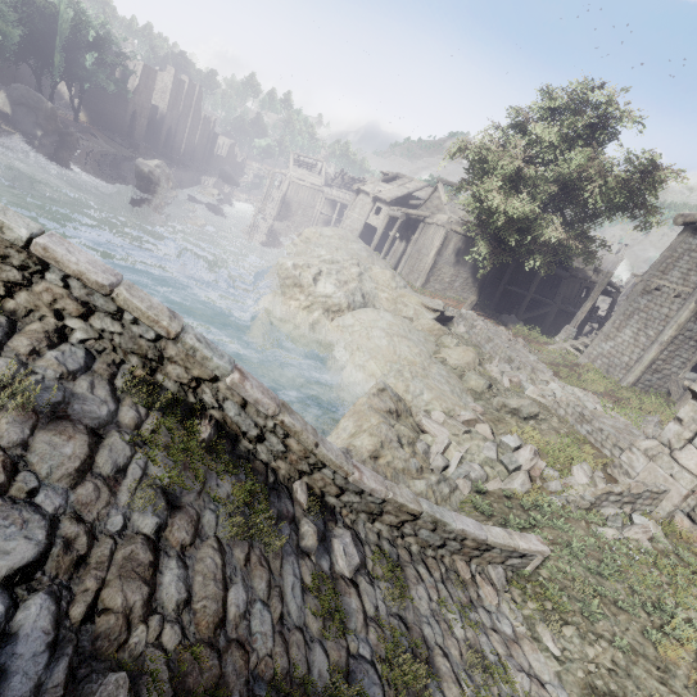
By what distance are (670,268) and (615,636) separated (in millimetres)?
17567

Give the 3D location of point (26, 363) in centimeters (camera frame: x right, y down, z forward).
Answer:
(-263, 12, 324)

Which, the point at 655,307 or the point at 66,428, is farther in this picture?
the point at 655,307

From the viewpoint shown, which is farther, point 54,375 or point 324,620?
point 324,620

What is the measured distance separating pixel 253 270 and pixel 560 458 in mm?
23012

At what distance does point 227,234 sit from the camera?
36743mm

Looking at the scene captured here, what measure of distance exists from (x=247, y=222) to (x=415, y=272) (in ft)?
76.7

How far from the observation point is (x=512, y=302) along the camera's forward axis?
1332 inches

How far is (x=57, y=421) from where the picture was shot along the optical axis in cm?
305

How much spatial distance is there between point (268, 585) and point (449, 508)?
5970 mm

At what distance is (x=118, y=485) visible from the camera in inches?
122

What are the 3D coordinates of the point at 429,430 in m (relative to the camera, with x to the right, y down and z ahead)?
(2.10, 2.15, 10.88)

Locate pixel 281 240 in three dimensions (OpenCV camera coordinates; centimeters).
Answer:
(-662, -1059, 3997)

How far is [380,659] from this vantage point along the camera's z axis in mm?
4231

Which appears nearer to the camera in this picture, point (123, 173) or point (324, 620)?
point (324, 620)

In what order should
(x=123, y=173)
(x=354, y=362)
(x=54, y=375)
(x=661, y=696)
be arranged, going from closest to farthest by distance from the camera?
(x=54, y=375), (x=661, y=696), (x=354, y=362), (x=123, y=173)

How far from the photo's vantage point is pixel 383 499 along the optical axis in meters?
5.85

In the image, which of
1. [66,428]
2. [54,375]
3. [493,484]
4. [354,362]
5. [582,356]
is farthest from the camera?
[582,356]

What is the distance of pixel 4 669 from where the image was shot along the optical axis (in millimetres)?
1888

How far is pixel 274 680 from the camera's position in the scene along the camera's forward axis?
9.99 feet

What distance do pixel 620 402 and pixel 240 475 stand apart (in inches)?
656

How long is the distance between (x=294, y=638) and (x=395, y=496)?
2639 millimetres

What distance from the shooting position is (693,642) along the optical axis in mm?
6575
